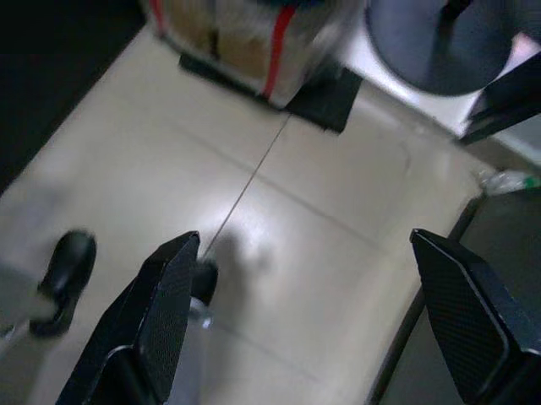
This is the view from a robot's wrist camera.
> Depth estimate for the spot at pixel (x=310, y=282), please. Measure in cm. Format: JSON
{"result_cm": 69.7}
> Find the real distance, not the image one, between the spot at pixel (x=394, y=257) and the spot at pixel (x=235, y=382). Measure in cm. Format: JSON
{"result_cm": 39.9}
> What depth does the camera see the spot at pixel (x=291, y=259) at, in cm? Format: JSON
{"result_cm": 69.8}
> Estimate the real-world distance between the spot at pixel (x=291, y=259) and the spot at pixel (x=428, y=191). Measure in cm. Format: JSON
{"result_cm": 33.2}
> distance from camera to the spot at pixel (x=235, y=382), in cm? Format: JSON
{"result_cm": 65.1}
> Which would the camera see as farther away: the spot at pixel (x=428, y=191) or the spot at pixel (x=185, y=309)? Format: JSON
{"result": "spot at pixel (x=428, y=191)"}
